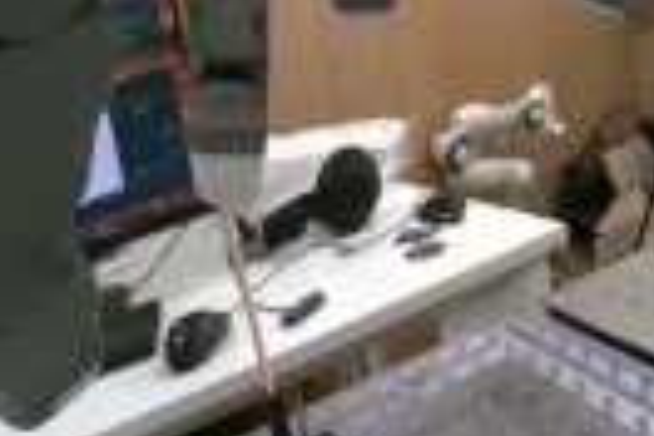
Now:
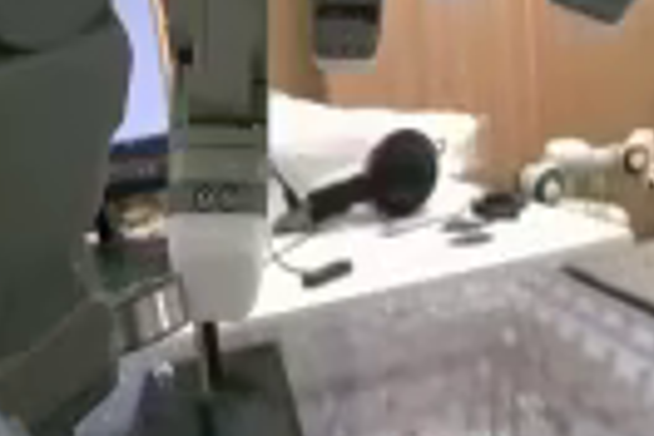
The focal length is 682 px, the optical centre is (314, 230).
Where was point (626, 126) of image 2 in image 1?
[523, 82]
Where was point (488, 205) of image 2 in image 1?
[431, 210]
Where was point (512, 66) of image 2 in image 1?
[415, 42]
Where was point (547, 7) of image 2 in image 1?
out of view
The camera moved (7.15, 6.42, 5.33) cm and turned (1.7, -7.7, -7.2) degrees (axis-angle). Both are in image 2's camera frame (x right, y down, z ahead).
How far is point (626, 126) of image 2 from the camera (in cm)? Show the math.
Match in image 1: (523, 82)
Lens distortion: small, but non-square pixels can throw off triangulation
Depth by eye ~ 277.4 cm
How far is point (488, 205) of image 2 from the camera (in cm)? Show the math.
Match in image 1: (431, 210)
Lens distortion: small
With the camera's turn undone = (431, 210) rotated by (-1.7, 7.7, 7.2) degrees = (528, 251)
Disparity in y = 251 - 205 = 46 px
Pixels from centre = 251 - 230 = 21 px
Depth = (focal length * move down - pixels from centre * move ahead) / disparity = (682 * 6.42 - 21 * 5.33) / 46 = (4378.44 - 111.93) / 46 = 4266.51 / 46 = 92.8 cm
